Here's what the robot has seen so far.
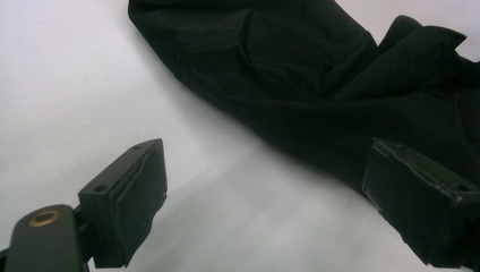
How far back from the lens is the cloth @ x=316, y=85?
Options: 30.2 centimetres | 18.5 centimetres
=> 18.5 centimetres
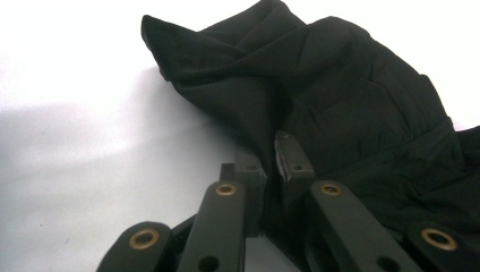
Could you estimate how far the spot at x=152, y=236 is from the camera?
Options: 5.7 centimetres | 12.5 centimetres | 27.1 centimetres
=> 5.7 centimetres
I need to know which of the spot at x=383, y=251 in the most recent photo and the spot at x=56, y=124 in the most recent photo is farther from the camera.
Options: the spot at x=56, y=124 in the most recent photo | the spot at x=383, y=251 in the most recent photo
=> the spot at x=56, y=124 in the most recent photo
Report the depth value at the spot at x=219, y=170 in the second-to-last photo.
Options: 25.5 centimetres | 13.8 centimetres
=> 13.8 centimetres
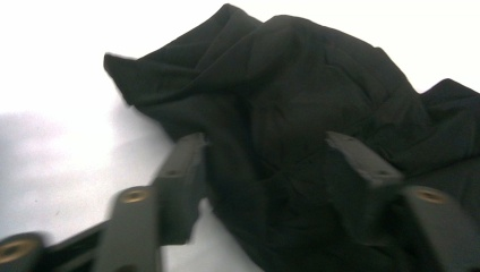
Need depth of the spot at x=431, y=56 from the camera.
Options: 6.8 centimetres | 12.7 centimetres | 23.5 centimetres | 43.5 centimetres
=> 23.5 centimetres
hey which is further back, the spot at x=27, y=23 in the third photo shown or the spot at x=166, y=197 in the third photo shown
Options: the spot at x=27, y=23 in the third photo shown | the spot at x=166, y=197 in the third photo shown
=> the spot at x=27, y=23 in the third photo shown
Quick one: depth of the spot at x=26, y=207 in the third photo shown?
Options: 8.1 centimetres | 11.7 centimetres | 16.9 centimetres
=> 11.7 centimetres
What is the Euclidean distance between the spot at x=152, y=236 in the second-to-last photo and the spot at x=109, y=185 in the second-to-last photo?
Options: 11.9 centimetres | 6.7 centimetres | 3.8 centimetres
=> 6.7 centimetres
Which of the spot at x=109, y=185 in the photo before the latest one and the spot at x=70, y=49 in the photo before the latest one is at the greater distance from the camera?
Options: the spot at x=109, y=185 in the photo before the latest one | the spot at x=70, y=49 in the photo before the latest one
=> the spot at x=70, y=49 in the photo before the latest one
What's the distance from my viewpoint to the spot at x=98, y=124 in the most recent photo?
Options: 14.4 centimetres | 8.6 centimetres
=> 14.4 centimetres
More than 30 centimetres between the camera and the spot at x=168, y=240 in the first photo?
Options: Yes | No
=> No
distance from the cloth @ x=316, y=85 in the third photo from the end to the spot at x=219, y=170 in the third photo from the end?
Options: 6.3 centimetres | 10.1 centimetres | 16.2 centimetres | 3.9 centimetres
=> 10.1 centimetres
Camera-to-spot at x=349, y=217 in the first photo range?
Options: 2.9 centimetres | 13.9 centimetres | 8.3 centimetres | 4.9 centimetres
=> 13.9 centimetres
